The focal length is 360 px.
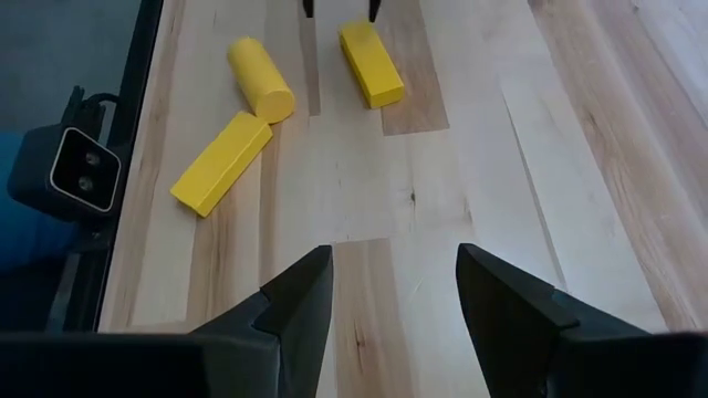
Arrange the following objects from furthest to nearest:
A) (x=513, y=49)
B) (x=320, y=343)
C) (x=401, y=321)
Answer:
(x=513, y=49), (x=401, y=321), (x=320, y=343)

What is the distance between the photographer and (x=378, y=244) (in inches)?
8.60

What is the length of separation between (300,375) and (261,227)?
166 millimetres

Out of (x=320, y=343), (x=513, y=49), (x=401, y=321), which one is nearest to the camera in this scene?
(x=320, y=343)

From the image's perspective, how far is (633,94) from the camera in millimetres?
250

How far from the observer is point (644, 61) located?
261mm

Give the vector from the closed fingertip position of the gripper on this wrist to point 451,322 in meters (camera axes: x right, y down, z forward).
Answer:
(0.040, 0.048, 0.087)

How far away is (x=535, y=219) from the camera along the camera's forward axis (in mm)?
217

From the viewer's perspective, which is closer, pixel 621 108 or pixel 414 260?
pixel 414 260

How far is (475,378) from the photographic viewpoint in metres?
0.184

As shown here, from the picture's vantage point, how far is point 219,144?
24.0 cm

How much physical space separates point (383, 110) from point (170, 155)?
6.17 inches

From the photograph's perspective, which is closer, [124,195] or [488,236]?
[488,236]

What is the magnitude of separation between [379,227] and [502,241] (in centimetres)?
7.4

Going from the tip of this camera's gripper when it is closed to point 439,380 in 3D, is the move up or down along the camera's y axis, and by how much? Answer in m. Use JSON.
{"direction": "down", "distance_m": 0.074}

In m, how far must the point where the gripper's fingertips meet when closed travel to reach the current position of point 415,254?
0.108

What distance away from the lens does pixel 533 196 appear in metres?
0.224

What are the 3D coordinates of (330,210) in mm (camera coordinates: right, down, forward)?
(-19, 6, 230)

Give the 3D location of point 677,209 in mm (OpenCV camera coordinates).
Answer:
(190, 5, 213)

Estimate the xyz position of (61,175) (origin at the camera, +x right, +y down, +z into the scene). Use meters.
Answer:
(-0.167, -0.015, 0.199)

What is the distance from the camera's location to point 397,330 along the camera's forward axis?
197 millimetres

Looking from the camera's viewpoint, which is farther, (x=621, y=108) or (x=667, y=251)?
(x=621, y=108)

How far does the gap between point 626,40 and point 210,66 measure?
0.325 meters

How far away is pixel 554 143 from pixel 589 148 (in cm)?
2.2

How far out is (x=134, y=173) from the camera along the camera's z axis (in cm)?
25.4

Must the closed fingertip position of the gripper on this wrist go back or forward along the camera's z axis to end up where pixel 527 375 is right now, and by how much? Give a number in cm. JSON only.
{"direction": "back", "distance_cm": 4.1}

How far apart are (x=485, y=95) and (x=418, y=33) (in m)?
0.079
